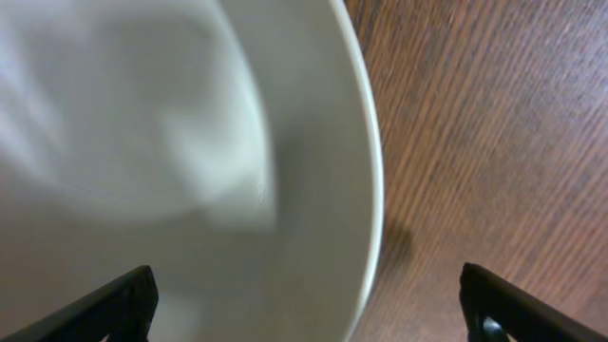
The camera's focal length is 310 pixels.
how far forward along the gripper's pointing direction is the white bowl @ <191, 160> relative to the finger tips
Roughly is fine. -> 5 centimeters
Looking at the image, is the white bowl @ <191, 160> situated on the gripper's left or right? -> left
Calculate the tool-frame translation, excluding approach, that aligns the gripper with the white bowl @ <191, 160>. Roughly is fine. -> left: 5 centimeters, up: 2 centimeters
